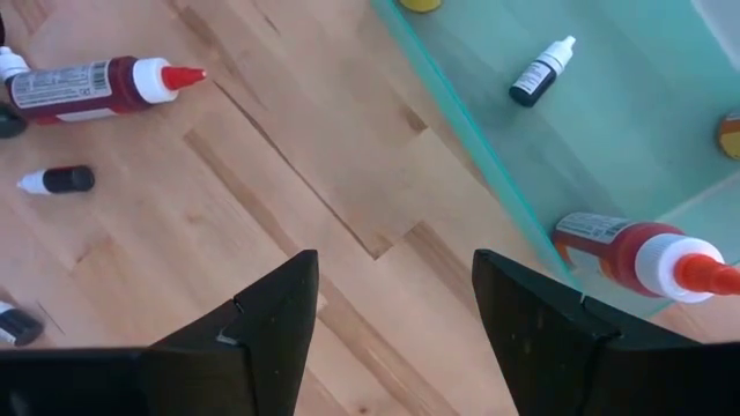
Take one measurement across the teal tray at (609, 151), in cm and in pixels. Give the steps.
Actual size ~ 17.1 cm
Edge pixels: (484, 177), (711, 31)
Size in pixels = sqrt((711 - 484)**2 + (177 - 31)**2) = 270 px
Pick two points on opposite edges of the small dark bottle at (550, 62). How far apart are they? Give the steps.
Actual size ~ 5.4 cm
Edge pixels: (516, 102), (572, 37)
Size in pixels = sqrt((572 - 516)**2 + (102 - 37)**2) = 86 px
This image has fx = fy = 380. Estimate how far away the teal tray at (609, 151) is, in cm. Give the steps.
Distance from the camera = focal length * actual size / size in pixels = 380 * 17.1 / 270 = 24.1 cm
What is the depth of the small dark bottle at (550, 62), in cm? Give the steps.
Distance from the camera = focal length * actual size / size in pixels = 380 * 5.4 / 86 = 23.9 cm
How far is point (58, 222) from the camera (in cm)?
27.4
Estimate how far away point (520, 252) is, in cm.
25.4
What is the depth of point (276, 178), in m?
0.262
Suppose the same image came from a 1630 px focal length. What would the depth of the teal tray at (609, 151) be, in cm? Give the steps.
Distance from the camera = focal length * actual size / size in pixels = 1630 * 17.1 / 270 = 103.2 cm
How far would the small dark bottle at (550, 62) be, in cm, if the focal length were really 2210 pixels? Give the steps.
Distance from the camera = focal length * actual size / size in pixels = 2210 * 5.4 / 86 = 138.8 cm
